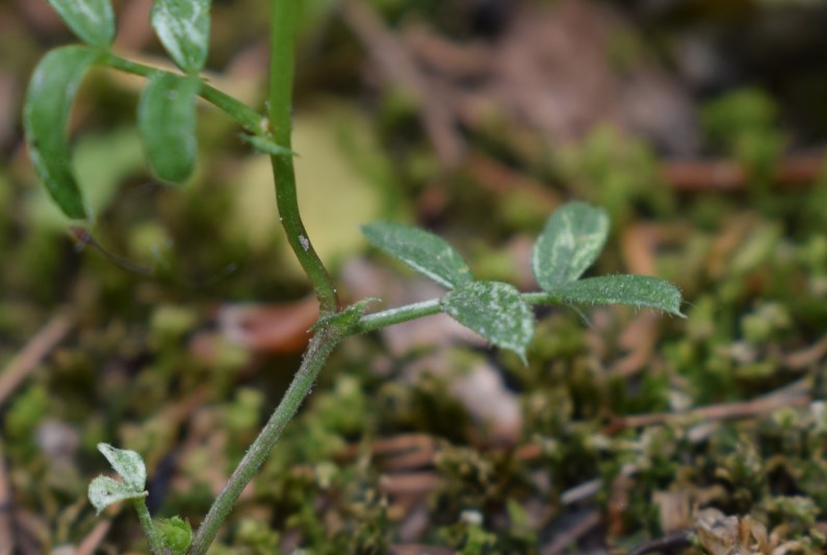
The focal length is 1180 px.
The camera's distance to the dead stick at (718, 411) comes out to 4.7 inches.
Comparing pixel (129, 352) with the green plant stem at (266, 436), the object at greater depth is pixel (129, 352).
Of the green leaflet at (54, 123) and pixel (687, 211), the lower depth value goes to the green leaflet at (54, 123).
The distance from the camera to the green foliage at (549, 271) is 4.0 inches.
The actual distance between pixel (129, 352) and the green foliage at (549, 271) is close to 2.3 inches.
